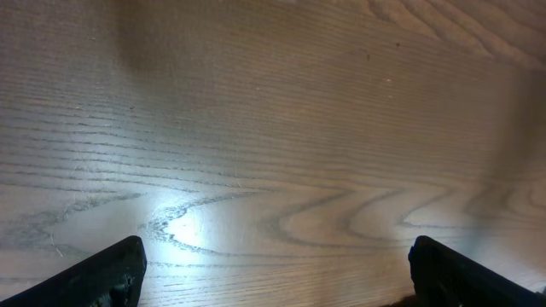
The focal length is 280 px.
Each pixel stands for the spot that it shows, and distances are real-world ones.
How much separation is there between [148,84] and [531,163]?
24.64 inches

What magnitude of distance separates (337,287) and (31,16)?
41.3 cm

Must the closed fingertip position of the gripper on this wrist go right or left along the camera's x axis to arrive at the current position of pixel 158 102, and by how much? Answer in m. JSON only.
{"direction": "left", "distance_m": 0.089}

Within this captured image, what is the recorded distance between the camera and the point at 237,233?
0.928 ft

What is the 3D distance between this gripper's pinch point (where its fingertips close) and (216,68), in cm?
17.1

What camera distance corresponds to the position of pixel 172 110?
22.0cm

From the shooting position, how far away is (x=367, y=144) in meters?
0.32

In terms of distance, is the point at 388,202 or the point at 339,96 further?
the point at 388,202

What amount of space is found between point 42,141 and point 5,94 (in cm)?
3.5

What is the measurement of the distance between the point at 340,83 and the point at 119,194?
0.23 m

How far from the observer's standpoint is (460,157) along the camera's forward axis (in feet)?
1.31

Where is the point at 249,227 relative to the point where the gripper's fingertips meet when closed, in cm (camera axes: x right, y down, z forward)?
(-2.5, 4.2, 19.1)

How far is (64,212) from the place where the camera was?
21.2cm

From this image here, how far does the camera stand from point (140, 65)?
0.661 feet

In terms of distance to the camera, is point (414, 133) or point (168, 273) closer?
point (168, 273)

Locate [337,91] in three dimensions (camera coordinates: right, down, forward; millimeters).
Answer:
(63, -63, 278)

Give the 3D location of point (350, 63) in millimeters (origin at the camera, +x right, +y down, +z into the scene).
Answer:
(75, -90, 273)

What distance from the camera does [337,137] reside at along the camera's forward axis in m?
0.30

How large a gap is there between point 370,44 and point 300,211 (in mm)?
189

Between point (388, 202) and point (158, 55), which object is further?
point (388, 202)

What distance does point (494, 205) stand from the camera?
1.584 ft

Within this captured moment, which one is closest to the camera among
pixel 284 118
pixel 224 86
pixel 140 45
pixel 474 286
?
pixel 474 286

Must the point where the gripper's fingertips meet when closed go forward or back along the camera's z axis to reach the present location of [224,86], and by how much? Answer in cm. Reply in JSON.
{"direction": "forward", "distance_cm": 13.6}

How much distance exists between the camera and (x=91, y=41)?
0.608ft

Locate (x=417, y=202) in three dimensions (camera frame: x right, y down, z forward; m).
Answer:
(0.202, 0.068, 0.390)

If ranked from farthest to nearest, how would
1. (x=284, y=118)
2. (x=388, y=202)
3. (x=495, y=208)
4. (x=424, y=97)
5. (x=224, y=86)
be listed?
(x=495, y=208)
(x=388, y=202)
(x=424, y=97)
(x=284, y=118)
(x=224, y=86)

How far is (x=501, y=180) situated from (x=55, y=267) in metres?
0.61
